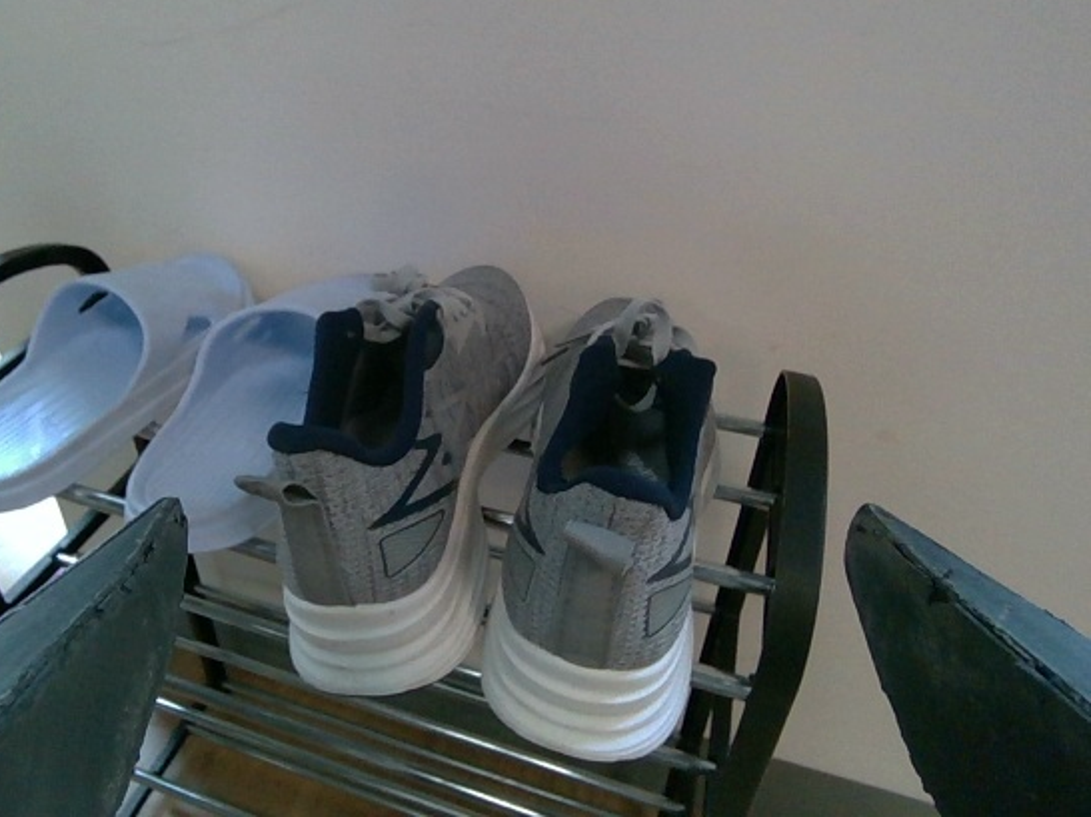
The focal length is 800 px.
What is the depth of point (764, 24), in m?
0.396
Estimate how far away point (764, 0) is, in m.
0.391
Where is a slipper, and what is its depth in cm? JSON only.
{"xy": [0, 448], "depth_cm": 42.1}
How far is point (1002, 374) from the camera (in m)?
0.446
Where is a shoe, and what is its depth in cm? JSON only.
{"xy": [586, 652], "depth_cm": 26.8}
